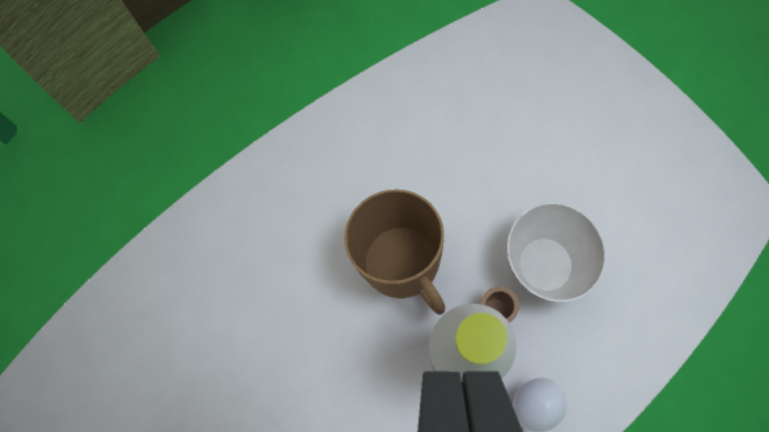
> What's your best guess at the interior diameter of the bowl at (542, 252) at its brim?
100 millimeters
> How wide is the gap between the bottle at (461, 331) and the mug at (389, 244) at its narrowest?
12 millimeters
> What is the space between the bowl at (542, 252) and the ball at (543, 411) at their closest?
75 millimeters
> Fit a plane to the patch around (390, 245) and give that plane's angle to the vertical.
90°
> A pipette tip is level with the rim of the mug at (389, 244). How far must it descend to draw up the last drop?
81 millimeters
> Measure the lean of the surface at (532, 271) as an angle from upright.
90°
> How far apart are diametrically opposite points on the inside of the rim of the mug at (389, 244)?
86 millimeters
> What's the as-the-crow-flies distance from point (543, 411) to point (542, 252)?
177 millimeters
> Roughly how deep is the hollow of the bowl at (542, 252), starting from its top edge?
49 millimeters
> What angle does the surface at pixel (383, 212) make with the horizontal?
87°
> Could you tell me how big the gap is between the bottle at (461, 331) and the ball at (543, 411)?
32 millimeters
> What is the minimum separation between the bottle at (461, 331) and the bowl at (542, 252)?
53 millimeters
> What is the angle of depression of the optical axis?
66°
